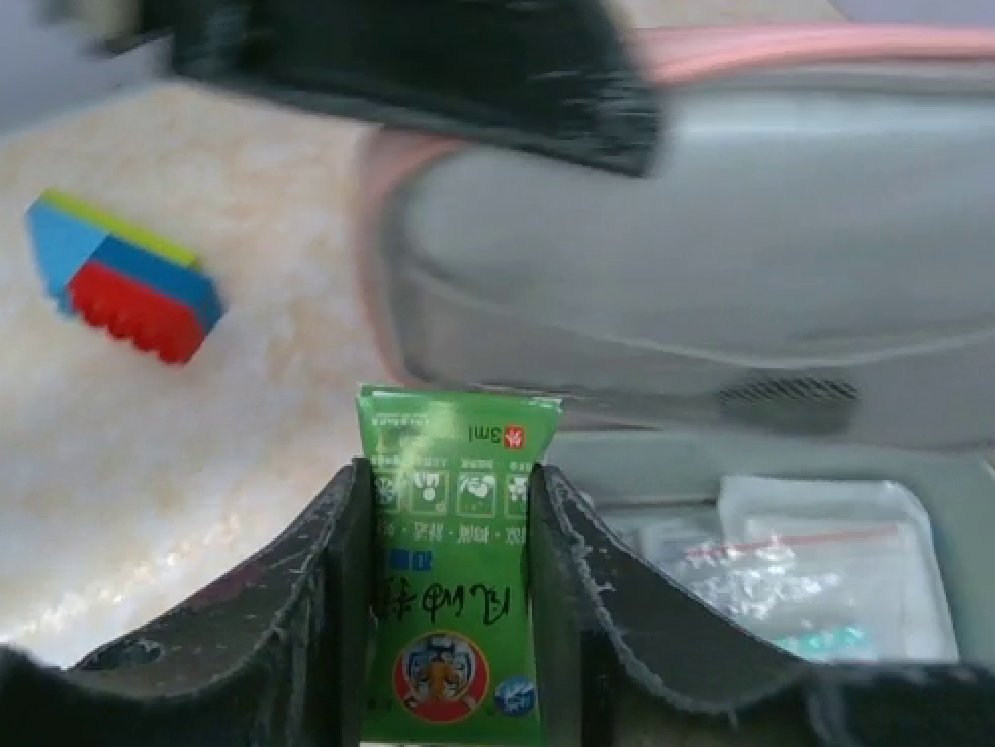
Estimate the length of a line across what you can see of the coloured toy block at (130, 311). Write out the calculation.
True size ≈ 7.0 cm
Edge pixels: (72, 282), (198, 345)
Size in pixels = sqrt((198 - 72)^2 + (345 - 282)^2) = 141 px
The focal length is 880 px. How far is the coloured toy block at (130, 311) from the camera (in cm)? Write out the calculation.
Distance = focal length * true size / size in pixels = 880 * 7.0 / 141 = 43.7 cm
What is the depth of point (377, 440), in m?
0.141
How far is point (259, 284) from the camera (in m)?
0.479
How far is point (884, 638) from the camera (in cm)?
35.4
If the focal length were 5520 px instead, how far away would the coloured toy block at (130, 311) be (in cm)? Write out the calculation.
Distance = focal length * true size / size in pixels = 5520 * 7.0 / 141 = 274.0 cm
